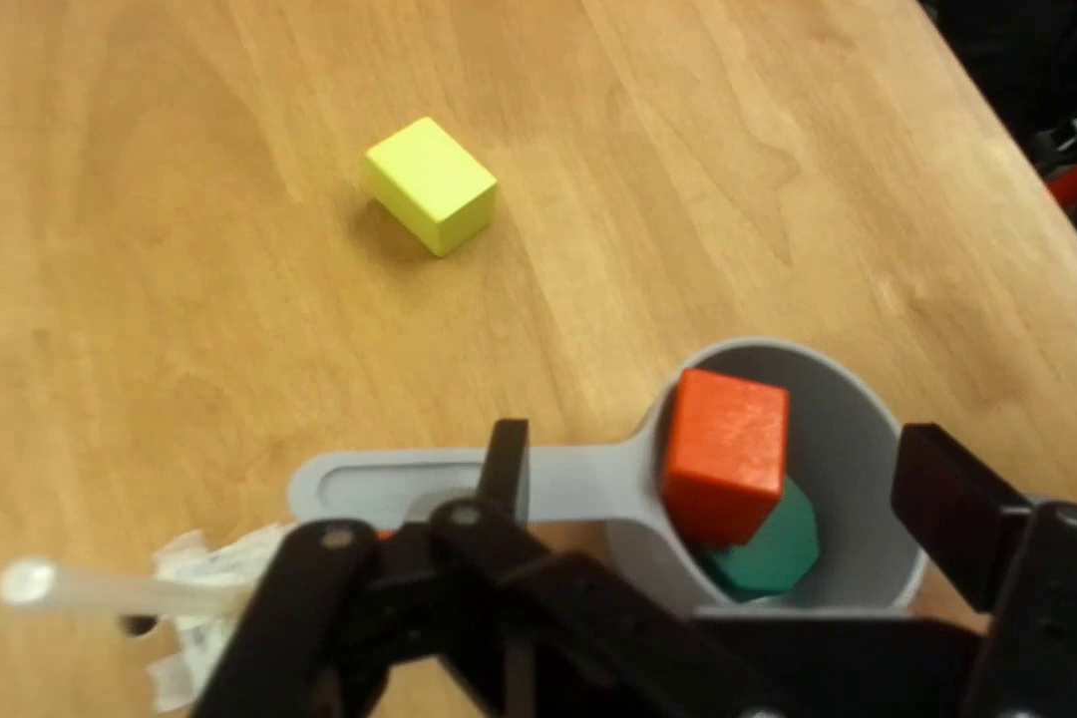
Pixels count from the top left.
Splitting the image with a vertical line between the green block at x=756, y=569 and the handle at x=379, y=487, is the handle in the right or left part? left
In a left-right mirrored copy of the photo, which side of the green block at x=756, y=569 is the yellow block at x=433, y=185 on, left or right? right
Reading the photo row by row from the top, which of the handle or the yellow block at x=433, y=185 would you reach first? the yellow block
